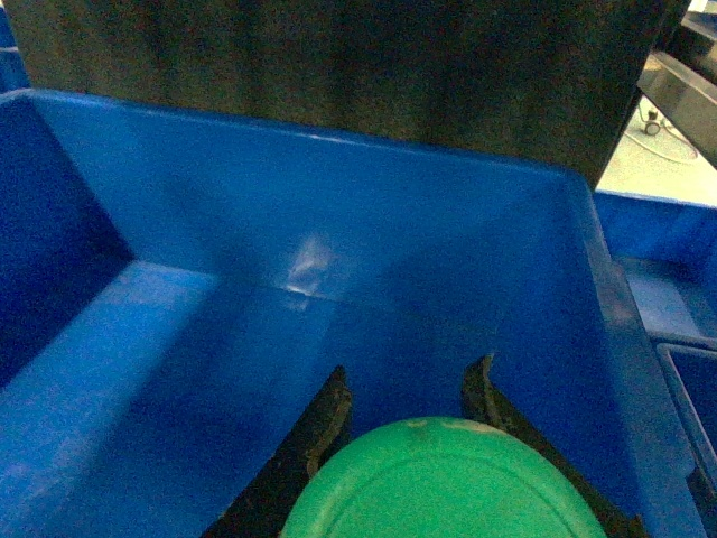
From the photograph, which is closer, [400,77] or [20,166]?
[400,77]

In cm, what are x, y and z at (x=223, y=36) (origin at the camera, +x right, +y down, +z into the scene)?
(-10.1, -17.4, 32.4)

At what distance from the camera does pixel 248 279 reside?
17.44 inches

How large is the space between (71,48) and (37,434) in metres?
0.297

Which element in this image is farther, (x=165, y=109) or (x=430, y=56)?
(x=165, y=109)

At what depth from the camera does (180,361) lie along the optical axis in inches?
14.86

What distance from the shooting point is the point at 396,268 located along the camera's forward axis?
0.390 m

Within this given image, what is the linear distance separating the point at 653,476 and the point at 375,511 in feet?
0.429

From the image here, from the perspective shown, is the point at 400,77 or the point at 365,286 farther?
the point at 365,286

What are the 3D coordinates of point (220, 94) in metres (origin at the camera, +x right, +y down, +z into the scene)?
(-0.111, -0.142, 0.350)

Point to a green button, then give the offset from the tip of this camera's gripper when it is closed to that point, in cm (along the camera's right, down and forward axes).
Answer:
(443,483), offset (0.2, 0.6, -3.8)

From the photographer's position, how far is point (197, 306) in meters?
0.422

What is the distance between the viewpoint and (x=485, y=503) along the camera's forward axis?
62 millimetres

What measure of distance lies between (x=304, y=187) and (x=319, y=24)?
11.6cm

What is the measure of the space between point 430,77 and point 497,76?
0.044 meters

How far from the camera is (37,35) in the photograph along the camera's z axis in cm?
36.0

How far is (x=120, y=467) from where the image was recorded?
309mm

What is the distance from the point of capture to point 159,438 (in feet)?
1.071
